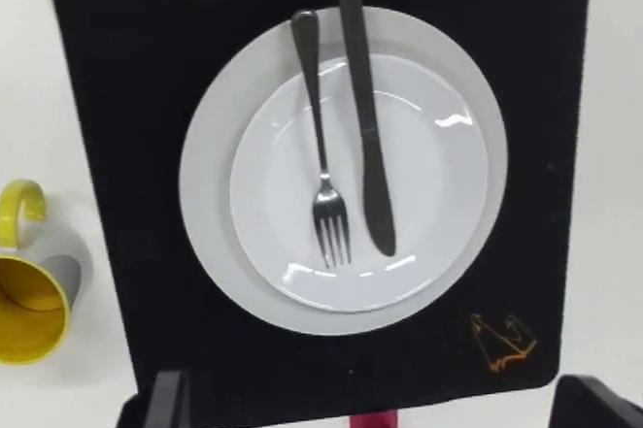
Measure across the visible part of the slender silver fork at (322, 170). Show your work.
True size ≈ 17.9 cm
Endpoints: (299, 12), (336, 263)
Apparent size = √((336 − 299)² + (263 − 12)²) = 254 px
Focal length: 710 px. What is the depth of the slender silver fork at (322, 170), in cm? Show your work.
Depth = focal length × true size / apparent size = 710 × 17.9 / 254 = 50.0 cm
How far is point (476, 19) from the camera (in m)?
0.490
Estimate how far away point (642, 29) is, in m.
0.495
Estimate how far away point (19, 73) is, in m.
0.500
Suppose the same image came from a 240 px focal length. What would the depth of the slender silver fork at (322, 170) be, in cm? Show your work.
Depth = focal length × true size / apparent size = 240 × 17.9 / 254 = 16.9 cm
